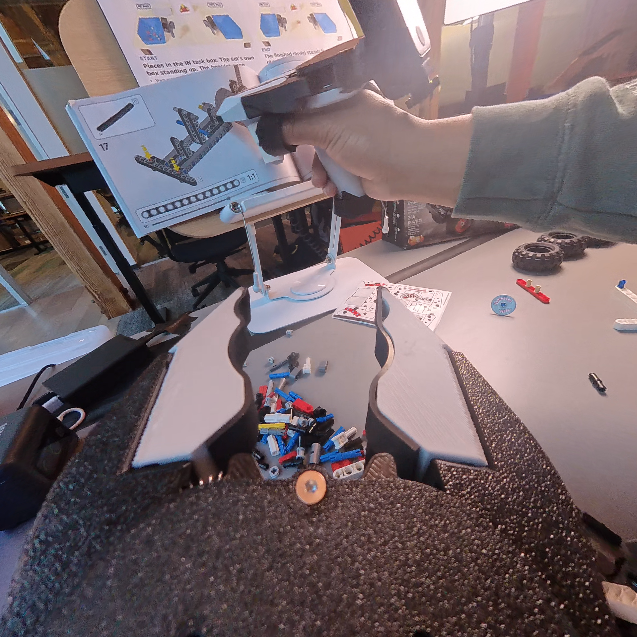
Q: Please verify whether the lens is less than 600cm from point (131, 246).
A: Yes.
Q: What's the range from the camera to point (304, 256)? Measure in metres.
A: 2.137m.
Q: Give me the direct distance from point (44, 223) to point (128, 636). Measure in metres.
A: 2.561m.
